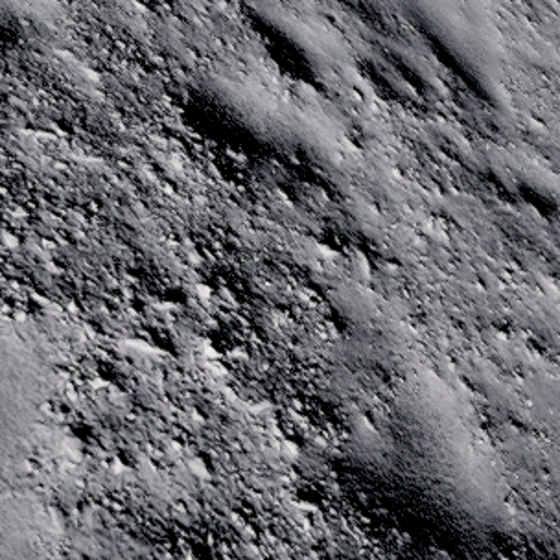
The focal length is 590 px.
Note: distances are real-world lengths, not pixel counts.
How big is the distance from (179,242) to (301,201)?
899mm

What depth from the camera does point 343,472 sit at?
262 centimetres

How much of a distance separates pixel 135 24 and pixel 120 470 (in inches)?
98.8

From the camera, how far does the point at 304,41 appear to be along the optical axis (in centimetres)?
428

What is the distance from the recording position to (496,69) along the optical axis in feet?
18.9

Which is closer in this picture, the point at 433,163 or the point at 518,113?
the point at 433,163

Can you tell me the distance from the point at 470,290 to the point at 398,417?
1.23m

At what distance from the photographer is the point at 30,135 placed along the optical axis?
8.55ft

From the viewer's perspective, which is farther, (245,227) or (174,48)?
(174,48)

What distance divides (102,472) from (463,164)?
141 inches

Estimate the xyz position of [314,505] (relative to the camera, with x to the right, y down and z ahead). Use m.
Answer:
(0.14, 0.96, 2.44)

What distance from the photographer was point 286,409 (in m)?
2.62

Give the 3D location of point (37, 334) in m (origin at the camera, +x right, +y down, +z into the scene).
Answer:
(-0.93, 0.21, 2.14)

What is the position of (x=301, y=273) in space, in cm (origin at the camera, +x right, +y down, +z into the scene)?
(9, -2, 312)

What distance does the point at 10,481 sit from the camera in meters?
1.82

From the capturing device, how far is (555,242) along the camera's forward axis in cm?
475

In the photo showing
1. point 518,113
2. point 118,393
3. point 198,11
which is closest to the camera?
point 118,393

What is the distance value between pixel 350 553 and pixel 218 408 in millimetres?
829

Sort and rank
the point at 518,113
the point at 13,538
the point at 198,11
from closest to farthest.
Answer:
the point at 13,538
the point at 198,11
the point at 518,113

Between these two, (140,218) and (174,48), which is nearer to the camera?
(140,218)

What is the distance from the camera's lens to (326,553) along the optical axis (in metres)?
2.36

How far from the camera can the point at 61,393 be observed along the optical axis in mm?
2079

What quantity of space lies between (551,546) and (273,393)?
1754 mm
